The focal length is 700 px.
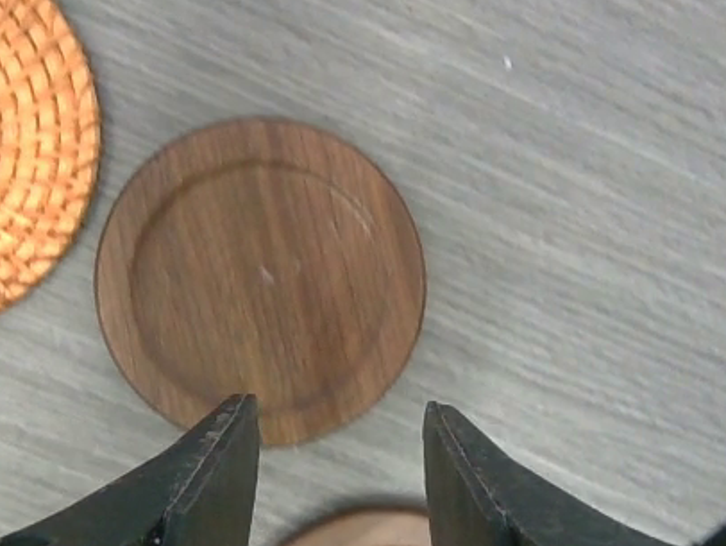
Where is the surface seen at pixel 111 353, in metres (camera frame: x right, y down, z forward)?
(-0.067, 0.022, 0.185)

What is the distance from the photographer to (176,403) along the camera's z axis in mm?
187

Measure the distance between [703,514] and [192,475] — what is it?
181 mm

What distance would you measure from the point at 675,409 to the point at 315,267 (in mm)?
117

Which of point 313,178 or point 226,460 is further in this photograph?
point 313,178

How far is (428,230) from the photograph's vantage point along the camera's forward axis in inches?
7.95

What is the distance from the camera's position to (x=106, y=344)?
0.19 metres

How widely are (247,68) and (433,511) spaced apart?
12.9 cm

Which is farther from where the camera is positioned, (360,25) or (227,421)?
(360,25)

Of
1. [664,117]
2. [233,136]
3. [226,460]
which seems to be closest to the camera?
[226,460]

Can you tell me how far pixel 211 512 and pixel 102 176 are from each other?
12.4cm

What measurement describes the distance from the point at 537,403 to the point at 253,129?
113 mm

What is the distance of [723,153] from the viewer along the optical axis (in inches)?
8.34

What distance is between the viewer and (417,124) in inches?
7.93

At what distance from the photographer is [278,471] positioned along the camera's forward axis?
19.8cm

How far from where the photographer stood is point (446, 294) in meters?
0.20

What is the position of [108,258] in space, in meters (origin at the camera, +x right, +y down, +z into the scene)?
(-0.068, -0.004, 0.185)

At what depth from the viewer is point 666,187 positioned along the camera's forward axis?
0.21 metres

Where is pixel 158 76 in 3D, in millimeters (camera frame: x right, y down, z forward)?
(-56, -53, 193)

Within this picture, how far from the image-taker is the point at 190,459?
0.10m

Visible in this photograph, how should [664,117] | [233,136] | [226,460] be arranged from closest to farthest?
1. [226,460]
2. [233,136]
3. [664,117]

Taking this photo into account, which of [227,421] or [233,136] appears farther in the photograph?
[233,136]
